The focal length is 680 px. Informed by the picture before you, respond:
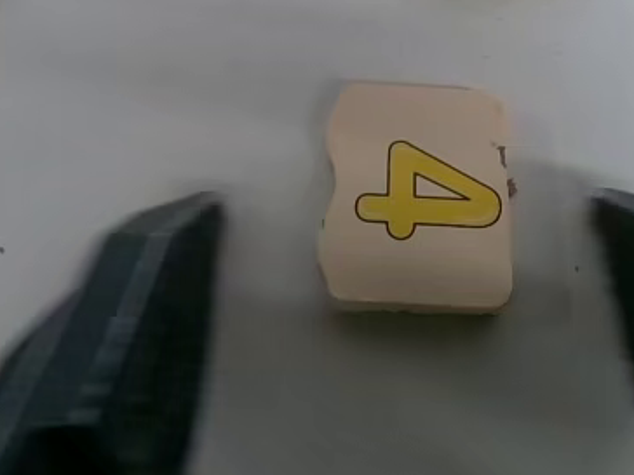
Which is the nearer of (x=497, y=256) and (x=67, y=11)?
(x=497, y=256)

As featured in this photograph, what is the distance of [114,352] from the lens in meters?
0.066

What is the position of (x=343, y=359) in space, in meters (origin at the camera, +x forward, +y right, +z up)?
(0.095, 0.004, -0.016)

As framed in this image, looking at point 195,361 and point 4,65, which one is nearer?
point 195,361

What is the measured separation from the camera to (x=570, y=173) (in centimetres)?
10.3

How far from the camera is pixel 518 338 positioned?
3.72 inches

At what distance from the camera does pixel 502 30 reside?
0.113m

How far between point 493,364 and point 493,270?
13mm

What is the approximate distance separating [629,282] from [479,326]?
2.2cm

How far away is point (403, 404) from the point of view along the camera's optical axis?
9.2 cm

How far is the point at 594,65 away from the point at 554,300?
0.042 m

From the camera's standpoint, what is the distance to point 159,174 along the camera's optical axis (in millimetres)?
106

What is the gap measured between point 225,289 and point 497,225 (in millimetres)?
40

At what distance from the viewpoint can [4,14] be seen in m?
0.118

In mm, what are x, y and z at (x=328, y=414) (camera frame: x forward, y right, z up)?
(92, 2, -23)

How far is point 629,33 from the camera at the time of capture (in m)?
0.111

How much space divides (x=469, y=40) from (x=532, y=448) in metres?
0.065

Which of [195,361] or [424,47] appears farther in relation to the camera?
[424,47]

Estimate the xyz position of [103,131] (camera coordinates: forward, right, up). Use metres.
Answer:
(0.110, -0.034, 0.017)

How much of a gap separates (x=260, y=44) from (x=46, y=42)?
1.46 inches

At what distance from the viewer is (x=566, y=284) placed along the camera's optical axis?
0.318 ft
